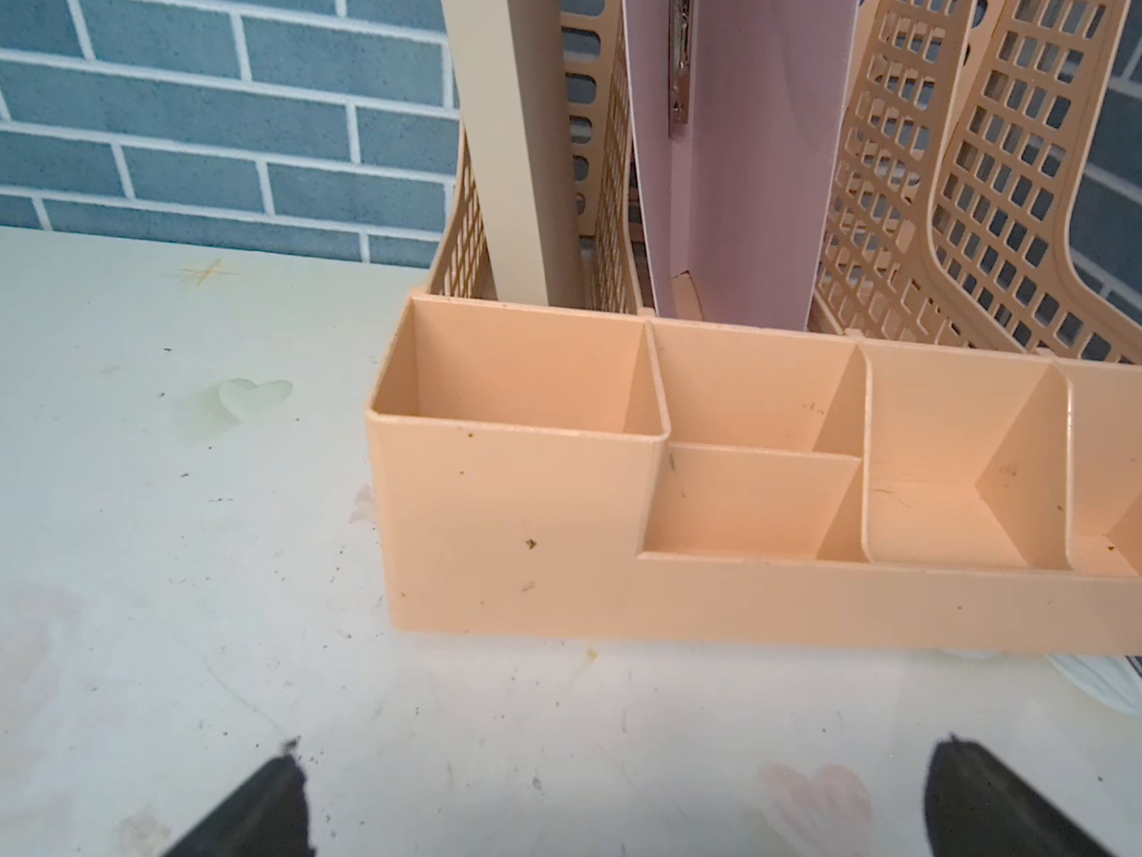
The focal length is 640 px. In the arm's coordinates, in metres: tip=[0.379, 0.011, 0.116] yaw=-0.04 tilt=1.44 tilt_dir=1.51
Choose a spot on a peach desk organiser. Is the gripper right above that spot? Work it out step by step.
Peach desk organiser: at (821, 597)
Spot straight below the gripper: below the image
Error right in the image ~ 0.087 m
Error up in the image ~ 0.107 m
Image right, in the arm's axes = (cos(yaw), sin(yaw)) = (cos(-0.04), sin(-0.04)) = (0.999, -0.040)
Image up, in the arm's axes = (-sin(yaw), cos(yaw)) = (0.040, 0.999)
Move = error right * image right + error up * image up = 0.087 * (0.999, -0.040) + 0.107 * (0.040, 0.999) = (0.091, 0.103) m
Target = tip + move = (0.379, 0.011) + (0.091, 0.103) = (0.470, 0.114) m
Distance to move = sqrt(0.091**2 + 0.103**2) = 0.137 m
Lined up (within 0.02 m)? 0.137 >= 0.02, so no
